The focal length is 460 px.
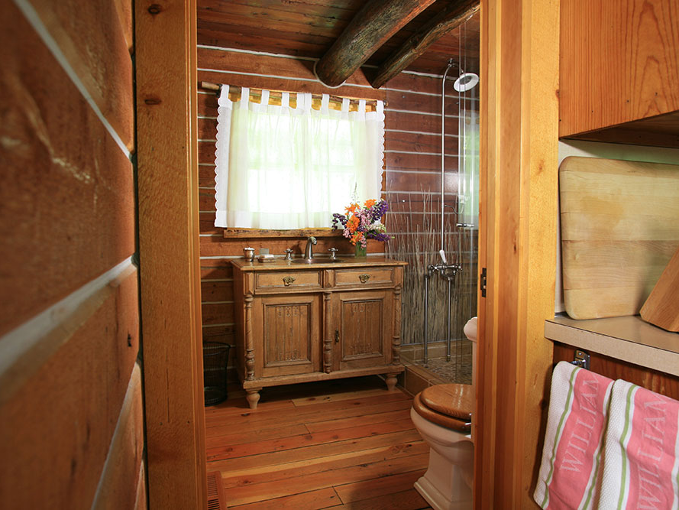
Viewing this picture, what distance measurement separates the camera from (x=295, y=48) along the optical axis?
332 cm

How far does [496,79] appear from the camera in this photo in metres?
1.25

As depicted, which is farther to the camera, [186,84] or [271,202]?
[271,202]

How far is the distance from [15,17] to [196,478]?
983 millimetres

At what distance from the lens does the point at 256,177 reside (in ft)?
10.9

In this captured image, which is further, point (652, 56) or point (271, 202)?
point (271, 202)

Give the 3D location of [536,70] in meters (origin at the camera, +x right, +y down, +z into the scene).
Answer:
(0.51, -0.48, 1.19)

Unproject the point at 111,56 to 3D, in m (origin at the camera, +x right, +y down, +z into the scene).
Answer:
(-0.28, -0.25, 0.57)

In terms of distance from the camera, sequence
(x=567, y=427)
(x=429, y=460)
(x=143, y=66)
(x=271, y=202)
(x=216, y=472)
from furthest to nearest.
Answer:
(x=271, y=202) → (x=429, y=460) → (x=216, y=472) → (x=567, y=427) → (x=143, y=66)

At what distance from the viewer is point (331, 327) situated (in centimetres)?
307

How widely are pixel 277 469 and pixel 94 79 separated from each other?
2.15 m

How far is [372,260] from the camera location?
350 cm

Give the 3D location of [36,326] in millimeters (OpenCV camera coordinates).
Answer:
(-168, 40, 255)

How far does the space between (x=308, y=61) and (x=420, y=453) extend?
9.13 ft

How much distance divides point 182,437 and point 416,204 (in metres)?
3.02

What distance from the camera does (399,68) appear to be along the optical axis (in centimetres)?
334

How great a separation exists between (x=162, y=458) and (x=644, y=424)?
3.21ft

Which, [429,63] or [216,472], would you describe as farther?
[429,63]

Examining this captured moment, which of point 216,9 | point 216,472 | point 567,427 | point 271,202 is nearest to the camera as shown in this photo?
point 567,427

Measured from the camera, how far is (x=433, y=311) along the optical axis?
11.4 feet

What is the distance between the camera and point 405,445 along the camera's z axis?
2.48 m

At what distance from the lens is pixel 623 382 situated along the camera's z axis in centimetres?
99

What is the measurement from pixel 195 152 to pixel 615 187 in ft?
3.64
